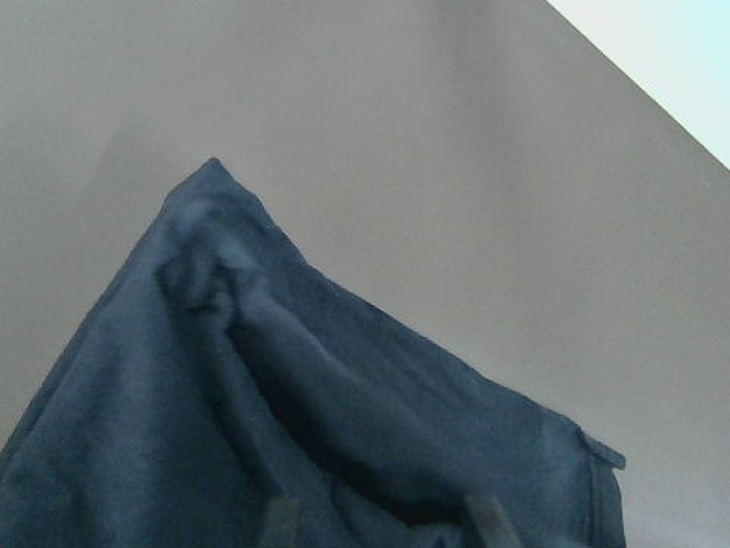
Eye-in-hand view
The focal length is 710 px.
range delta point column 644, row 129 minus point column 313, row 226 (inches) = 9.6
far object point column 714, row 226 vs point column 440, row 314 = point column 714, row 226
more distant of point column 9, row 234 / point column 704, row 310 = point column 704, row 310
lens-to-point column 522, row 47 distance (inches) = 20.0
